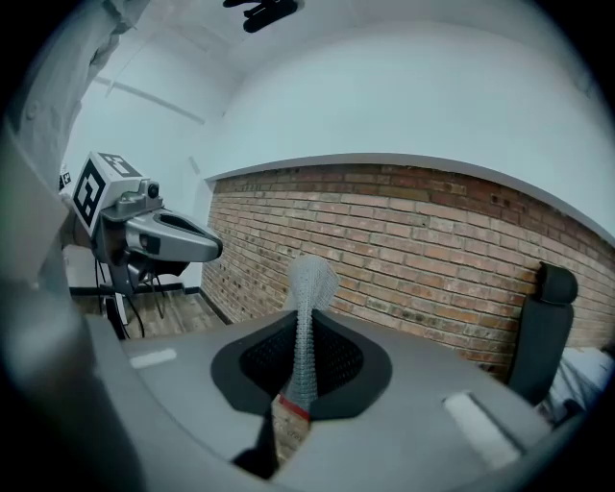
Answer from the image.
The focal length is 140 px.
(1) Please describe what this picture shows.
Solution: A wide-angle view shows a gripper with dark jaws holding a pale, textured object in a room, with another robotic device on the left and a black chair on the right.
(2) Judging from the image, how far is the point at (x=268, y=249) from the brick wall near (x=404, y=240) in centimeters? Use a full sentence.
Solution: Measured in 3D, the distance from the point at (x=268, y=249) to the brick wall near (x=404, y=240) is 80.9 cm.
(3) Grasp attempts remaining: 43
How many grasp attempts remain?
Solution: There are 43 grasp attempts remaining.
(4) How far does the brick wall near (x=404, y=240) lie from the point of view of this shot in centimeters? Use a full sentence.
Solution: The brick wall near (x=404, y=240) lies at roughly 56.7 cm from the camera.
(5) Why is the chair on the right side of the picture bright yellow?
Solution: It is black, not yellow.
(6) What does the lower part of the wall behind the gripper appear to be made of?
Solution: It appears to be made of bricks.
